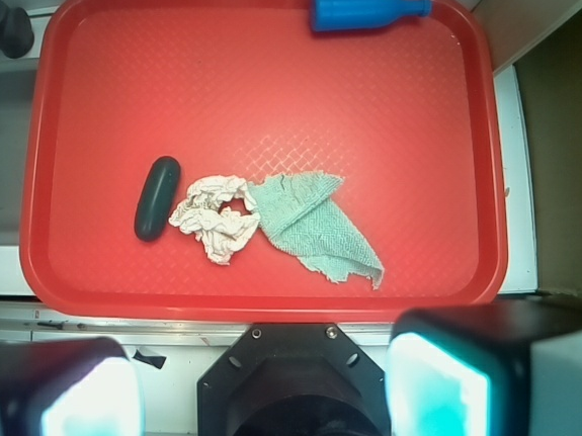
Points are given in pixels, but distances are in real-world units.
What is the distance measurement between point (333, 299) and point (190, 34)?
0.858 feet

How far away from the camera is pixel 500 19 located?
282mm

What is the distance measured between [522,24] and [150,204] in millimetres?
330

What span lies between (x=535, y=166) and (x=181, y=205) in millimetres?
318

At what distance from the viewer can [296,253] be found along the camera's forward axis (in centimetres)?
27.3

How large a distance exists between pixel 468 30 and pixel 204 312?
33.9 centimetres

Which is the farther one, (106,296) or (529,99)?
(529,99)

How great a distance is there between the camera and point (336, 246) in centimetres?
27.1

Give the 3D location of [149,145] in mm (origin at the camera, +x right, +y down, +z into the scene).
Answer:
(-121, -63, 277)

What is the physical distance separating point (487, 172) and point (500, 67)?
0.095m

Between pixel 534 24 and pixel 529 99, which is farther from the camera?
pixel 529 99

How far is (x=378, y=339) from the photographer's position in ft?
0.925

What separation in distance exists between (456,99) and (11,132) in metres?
0.403

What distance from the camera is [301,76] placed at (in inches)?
11.54

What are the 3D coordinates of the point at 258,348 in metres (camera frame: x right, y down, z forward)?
(-0.024, 0.100, 0.251)

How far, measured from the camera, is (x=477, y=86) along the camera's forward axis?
29.9 centimetres

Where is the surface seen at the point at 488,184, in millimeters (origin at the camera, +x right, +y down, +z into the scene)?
(170, -29, 290)

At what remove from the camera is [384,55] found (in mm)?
301

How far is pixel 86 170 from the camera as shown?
270mm

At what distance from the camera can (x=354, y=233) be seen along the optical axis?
27.1cm
